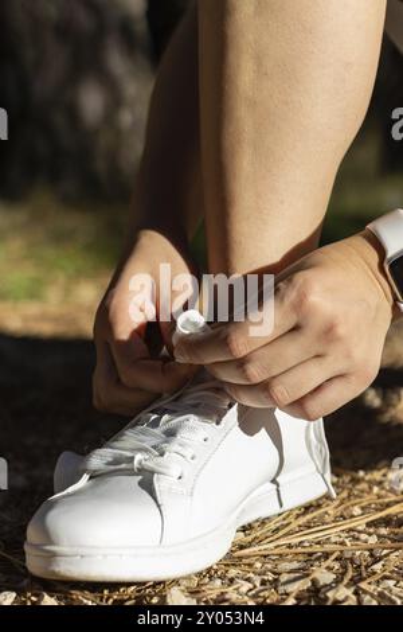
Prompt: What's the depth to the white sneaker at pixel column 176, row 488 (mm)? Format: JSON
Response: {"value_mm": 1061}

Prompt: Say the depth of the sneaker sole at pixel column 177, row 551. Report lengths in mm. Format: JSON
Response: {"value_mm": 1032}

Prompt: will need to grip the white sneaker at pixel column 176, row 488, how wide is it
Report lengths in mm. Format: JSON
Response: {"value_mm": 116}

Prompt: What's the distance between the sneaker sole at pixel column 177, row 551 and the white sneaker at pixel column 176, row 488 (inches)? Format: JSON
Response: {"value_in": 1.9}

